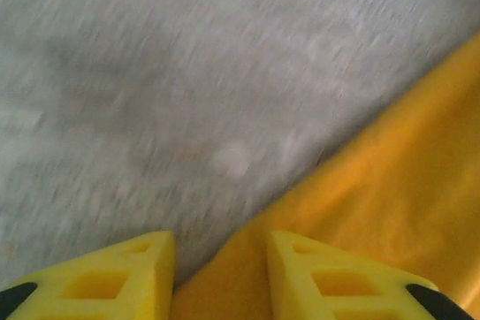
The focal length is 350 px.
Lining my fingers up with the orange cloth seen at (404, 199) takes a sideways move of 2 inches right.
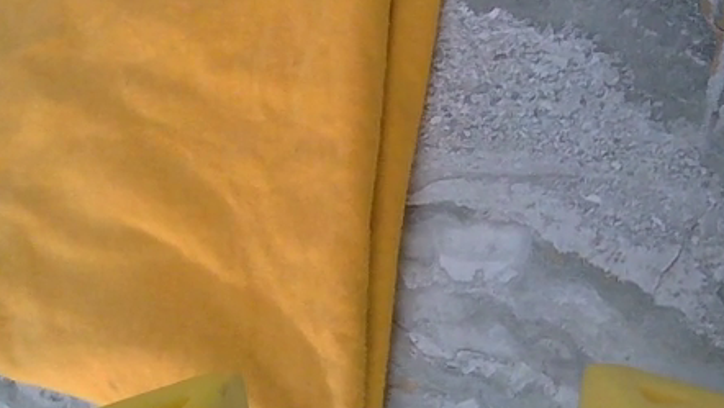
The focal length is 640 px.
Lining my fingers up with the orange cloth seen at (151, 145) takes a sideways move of 3 inches left.
